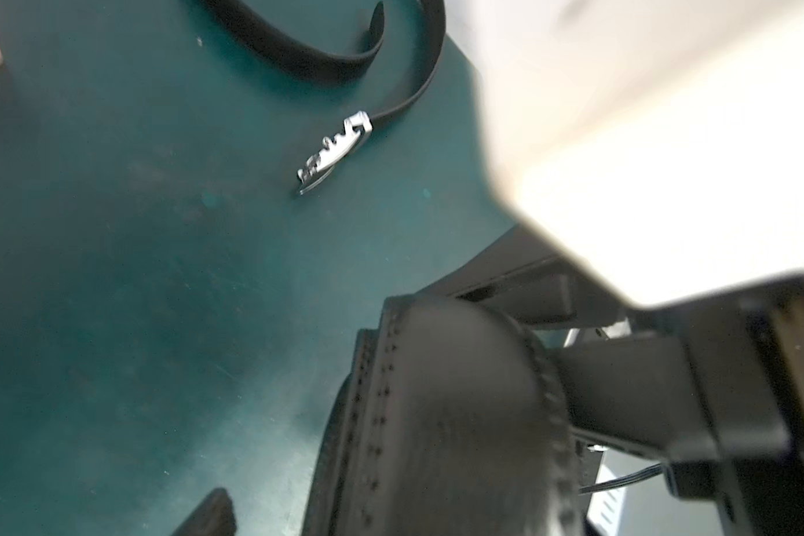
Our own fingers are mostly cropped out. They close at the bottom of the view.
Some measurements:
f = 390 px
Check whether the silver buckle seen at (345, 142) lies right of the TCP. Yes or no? No.
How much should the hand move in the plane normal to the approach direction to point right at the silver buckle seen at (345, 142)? Left by 2.1 cm; up by 4.9 cm.
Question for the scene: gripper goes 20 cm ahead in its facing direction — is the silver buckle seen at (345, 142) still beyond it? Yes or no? Yes.
